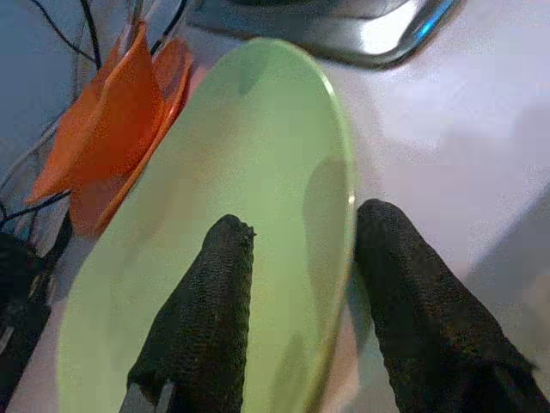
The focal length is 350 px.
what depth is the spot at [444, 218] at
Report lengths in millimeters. approximately 106 millimeters
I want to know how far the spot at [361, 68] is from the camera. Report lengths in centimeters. approximately 15.4 centimeters
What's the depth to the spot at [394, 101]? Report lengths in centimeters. approximately 13.6 centimeters
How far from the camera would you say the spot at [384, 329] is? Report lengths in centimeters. approximately 7.8 centimeters
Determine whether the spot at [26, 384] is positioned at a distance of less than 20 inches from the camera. yes
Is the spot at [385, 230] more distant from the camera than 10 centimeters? no
